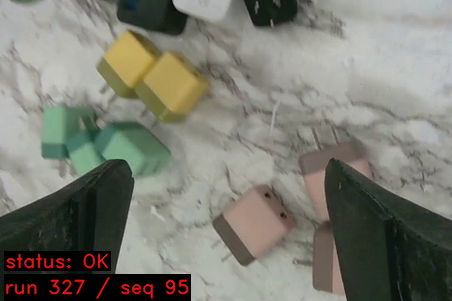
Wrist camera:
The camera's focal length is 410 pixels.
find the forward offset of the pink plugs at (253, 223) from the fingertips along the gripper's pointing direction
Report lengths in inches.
Approx. 1.7 inches.
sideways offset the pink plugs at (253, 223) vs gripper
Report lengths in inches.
0.6 inches to the right.
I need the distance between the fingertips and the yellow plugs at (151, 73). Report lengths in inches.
Approx. 7.4 inches.
